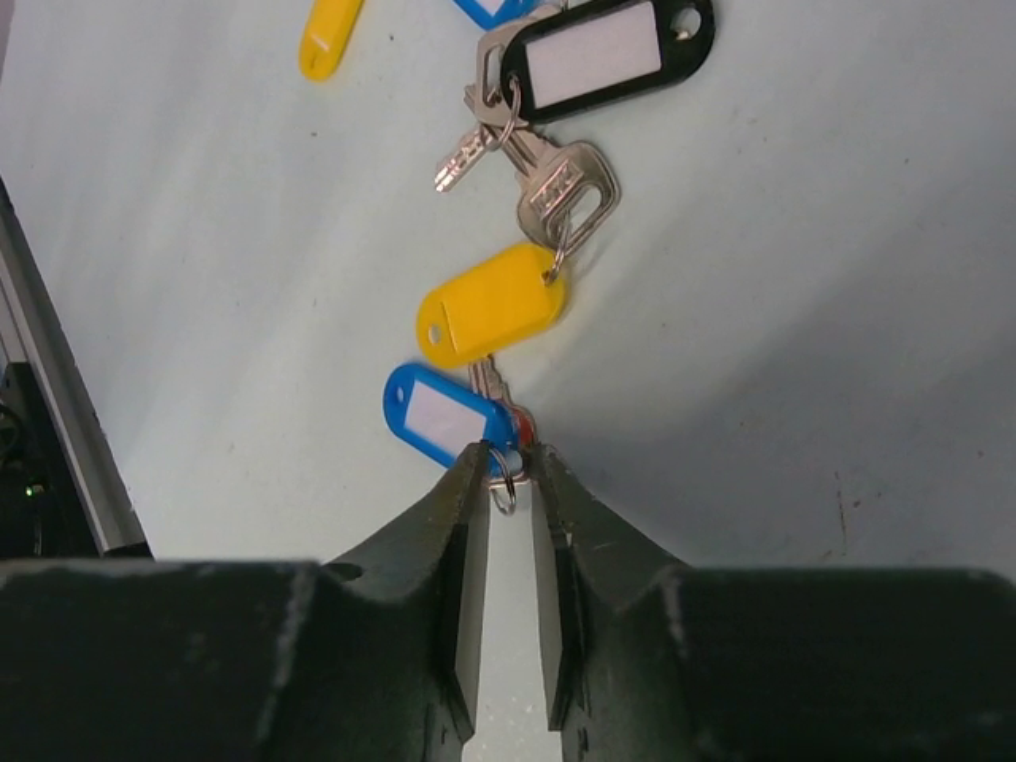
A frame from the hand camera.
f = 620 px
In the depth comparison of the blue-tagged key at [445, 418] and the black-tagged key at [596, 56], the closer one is the black-tagged key.
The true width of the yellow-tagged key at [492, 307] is 2.3 cm.
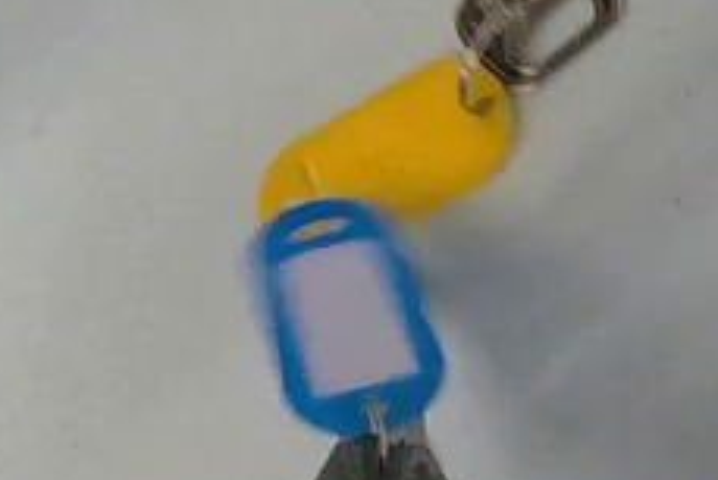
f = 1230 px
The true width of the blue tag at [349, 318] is 2.3 cm.
